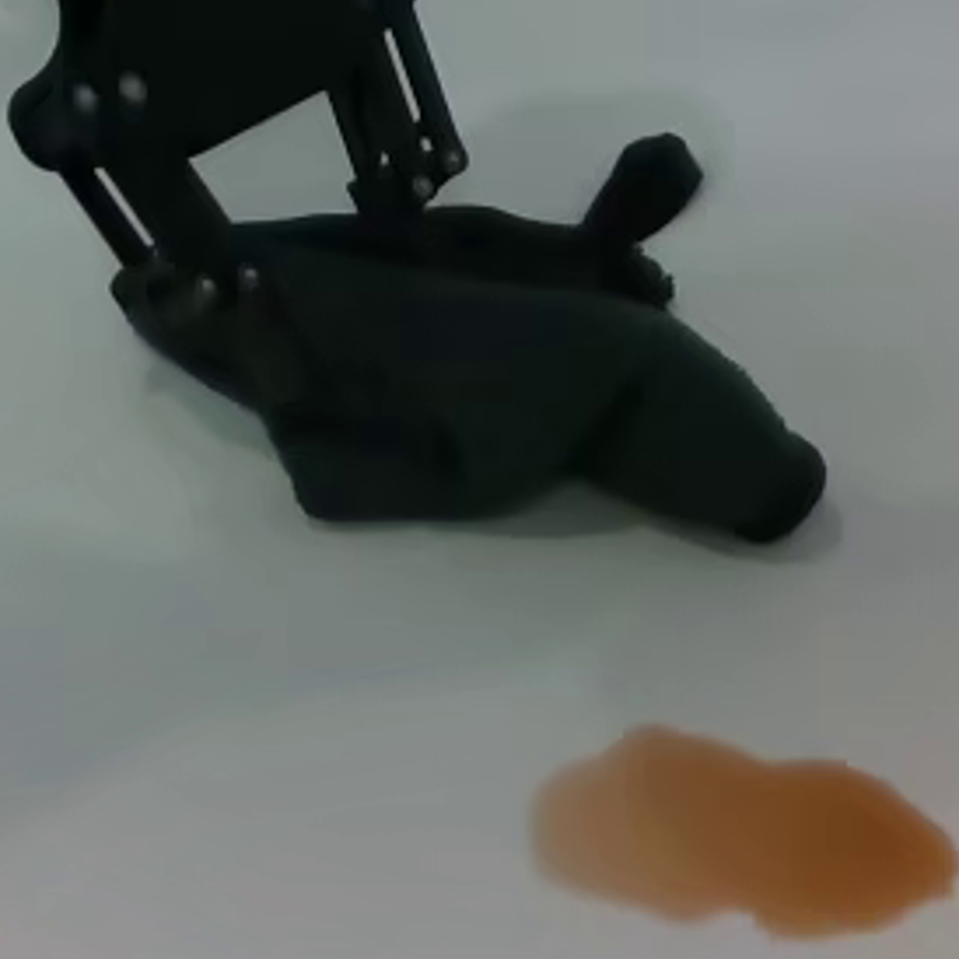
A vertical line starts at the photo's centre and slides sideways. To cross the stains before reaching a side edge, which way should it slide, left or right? right
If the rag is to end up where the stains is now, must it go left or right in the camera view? right
